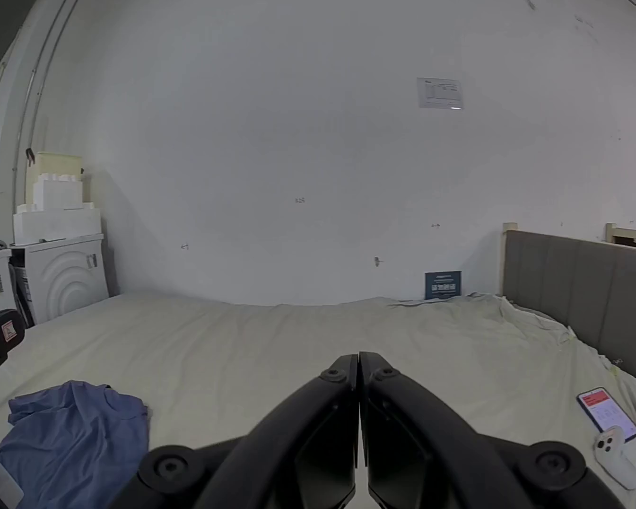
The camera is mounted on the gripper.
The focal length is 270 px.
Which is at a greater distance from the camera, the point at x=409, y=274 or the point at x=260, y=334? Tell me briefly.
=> The point at x=409, y=274 sits farther back.
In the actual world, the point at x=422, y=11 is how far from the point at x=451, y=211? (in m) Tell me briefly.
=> Around 1.099 m.
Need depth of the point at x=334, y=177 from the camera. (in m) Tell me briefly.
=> Estimated at 1.151 m.
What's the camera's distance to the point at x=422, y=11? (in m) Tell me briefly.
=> It's roughly 0.934 m from the lens.
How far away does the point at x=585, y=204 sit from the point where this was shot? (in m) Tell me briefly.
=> 0.936 m.
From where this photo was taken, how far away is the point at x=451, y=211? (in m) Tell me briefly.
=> 1.086 m from the camera.
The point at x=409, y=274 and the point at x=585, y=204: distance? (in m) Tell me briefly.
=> approx 1.106 m
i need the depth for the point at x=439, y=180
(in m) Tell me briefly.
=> Maybe 1.075 m.
